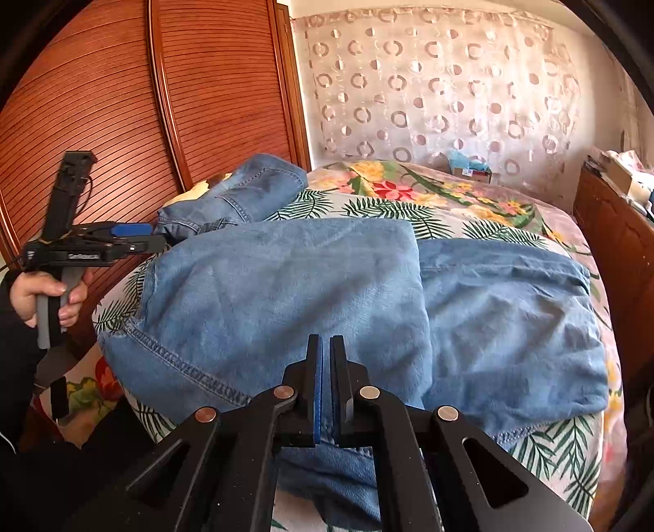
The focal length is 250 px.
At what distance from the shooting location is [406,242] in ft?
0.790

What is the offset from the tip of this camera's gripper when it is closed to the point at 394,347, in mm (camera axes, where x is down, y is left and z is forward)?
(7, -44, 30)

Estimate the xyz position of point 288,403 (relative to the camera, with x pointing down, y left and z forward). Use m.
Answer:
(0.040, 0.012, 0.075)

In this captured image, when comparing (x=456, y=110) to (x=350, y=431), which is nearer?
(x=350, y=431)

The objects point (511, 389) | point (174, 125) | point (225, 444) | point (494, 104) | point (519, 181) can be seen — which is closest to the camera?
point (225, 444)

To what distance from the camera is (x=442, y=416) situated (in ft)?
0.213

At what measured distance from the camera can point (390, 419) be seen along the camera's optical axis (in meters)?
0.067

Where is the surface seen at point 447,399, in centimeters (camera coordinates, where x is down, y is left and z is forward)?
(7.9, -8.1, 14.3)

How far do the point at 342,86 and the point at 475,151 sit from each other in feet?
3.812

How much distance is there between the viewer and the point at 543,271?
226 mm

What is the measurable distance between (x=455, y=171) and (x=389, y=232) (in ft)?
5.552

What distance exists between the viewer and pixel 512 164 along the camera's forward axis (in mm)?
1352

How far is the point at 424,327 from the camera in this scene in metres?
0.170

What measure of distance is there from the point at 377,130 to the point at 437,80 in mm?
667

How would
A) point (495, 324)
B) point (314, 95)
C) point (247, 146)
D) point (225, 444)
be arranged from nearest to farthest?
point (225, 444) < point (495, 324) < point (247, 146) < point (314, 95)

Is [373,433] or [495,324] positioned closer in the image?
[373,433]

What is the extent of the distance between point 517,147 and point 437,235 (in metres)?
1.759

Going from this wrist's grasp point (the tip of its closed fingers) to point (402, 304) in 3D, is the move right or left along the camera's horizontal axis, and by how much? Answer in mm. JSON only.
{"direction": "right", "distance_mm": 56}

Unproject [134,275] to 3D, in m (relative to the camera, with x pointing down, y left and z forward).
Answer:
(-0.009, 0.320, 0.340)

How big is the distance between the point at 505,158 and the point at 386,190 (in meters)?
1.167

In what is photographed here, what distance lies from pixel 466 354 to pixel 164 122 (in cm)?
98.6

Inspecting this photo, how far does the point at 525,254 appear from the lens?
257 mm

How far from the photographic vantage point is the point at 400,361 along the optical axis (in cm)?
15.2

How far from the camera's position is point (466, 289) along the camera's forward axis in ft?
0.732

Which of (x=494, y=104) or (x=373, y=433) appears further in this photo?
(x=494, y=104)

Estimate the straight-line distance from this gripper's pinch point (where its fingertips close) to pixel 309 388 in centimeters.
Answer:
4.5

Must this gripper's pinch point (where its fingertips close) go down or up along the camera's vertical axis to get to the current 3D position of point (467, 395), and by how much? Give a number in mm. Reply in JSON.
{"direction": "down", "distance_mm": 41}
